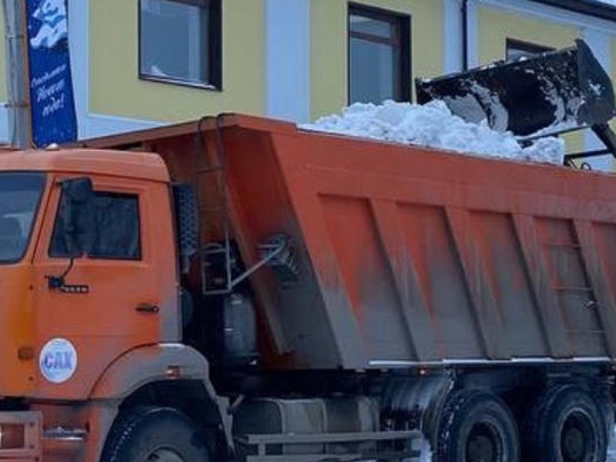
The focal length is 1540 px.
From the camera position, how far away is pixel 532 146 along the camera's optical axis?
1448 cm

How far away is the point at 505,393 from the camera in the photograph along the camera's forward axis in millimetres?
13792

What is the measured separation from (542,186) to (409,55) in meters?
10.8

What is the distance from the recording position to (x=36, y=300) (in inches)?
380

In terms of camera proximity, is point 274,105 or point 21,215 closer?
point 21,215

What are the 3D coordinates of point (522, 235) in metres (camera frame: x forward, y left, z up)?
(13.52, -1.88, -0.04)

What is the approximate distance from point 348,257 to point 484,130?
272 cm

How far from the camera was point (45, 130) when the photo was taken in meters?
13.4

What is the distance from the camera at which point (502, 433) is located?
1307 centimetres

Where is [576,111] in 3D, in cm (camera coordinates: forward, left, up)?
(1511, -262, 116)

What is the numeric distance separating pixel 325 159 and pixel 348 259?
30.8 inches

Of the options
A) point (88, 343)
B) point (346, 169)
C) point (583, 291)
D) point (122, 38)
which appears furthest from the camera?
point (122, 38)

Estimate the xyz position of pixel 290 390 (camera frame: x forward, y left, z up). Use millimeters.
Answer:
(11998, 134, -1245)

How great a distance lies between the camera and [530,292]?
44.6ft

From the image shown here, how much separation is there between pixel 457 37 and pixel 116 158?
1531cm

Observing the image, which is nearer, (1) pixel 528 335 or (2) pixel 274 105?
(1) pixel 528 335

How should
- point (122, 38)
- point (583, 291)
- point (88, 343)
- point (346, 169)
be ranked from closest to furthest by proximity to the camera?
point (88, 343) → point (346, 169) → point (583, 291) → point (122, 38)

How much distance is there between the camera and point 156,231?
1055 centimetres

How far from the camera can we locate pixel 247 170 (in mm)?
11339

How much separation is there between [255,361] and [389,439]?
4.38ft

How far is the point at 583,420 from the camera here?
551 inches

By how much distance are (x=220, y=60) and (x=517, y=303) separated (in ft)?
30.3
